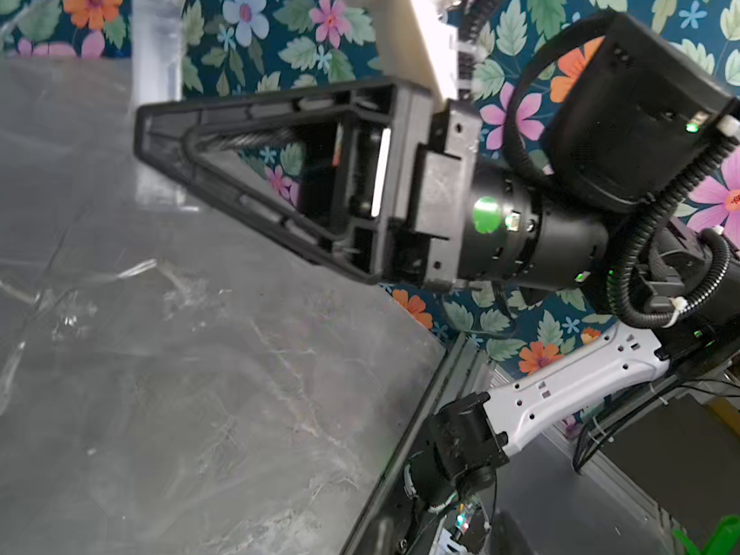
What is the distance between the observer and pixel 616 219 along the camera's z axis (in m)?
0.213

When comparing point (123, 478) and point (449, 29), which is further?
point (123, 478)

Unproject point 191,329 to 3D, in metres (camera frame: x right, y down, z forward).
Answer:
(-0.199, 0.057, 0.551)

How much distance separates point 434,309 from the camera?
2.716 ft

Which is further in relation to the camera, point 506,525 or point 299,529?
point 299,529

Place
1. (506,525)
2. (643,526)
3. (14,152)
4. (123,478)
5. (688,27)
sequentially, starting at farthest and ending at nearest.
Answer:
(643,526) → (14,152) → (688,27) → (123,478) → (506,525)

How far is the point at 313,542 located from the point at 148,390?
8.59 inches

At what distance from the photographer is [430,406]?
651 mm

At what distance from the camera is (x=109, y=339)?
0.498 metres

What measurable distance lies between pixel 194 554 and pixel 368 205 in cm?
38.3

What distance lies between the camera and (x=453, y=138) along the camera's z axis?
156 mm

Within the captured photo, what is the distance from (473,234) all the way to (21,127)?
2.168 ft

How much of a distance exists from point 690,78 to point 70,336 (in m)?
0.540

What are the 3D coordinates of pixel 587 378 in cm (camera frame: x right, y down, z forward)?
(22.9, 10.0, 42.7)

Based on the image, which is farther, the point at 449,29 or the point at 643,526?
the point at 643,526

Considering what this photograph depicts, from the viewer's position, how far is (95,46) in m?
0.787

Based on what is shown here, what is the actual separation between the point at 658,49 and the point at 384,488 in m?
0.501

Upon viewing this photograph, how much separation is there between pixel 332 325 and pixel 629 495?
654 millimetres

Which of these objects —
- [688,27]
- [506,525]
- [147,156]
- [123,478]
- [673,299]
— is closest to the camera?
[506,525]

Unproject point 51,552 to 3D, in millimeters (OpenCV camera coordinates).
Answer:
(-230, 192, 369)

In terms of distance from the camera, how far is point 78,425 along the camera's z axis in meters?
0.434

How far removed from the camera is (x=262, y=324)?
1.992ft

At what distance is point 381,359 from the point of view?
0.674 metres
